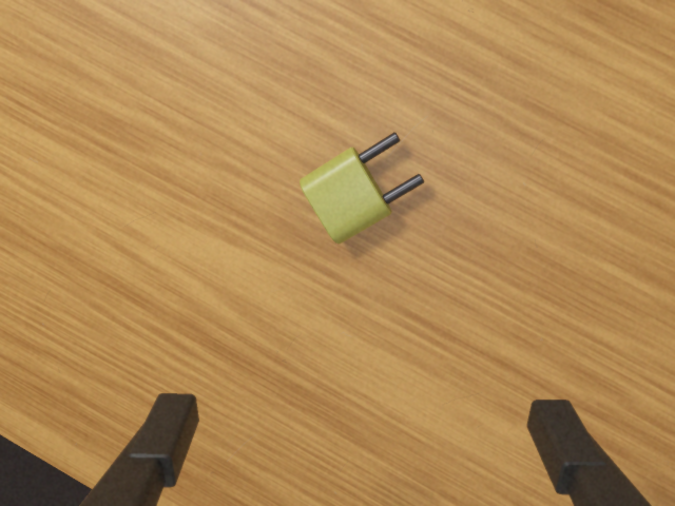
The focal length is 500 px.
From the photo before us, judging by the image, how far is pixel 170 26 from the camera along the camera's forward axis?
21.3 centimetres

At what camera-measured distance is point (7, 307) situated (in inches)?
9.95

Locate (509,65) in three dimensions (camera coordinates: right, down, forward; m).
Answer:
(0.067, -0.072, 0.194)

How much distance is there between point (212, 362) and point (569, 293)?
0.531 feet

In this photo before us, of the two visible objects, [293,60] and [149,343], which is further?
[149,343]

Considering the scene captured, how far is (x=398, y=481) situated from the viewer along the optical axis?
0.772 feet

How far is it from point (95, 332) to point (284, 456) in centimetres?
11.1

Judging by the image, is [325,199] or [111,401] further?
[111,401]

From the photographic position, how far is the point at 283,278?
0.741ft

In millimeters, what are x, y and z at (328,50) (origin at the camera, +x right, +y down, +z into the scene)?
(-4, -82, 204)

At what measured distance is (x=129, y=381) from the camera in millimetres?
249

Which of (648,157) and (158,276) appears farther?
(158,276)

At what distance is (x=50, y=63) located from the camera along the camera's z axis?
0.738ft

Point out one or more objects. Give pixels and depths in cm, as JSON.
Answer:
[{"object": "charger", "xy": [352, 192], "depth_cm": 19.9}]

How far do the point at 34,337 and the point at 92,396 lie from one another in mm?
42

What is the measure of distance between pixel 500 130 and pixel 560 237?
0.05 m

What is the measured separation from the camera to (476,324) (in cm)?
21.5

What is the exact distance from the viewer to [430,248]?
0.697ft
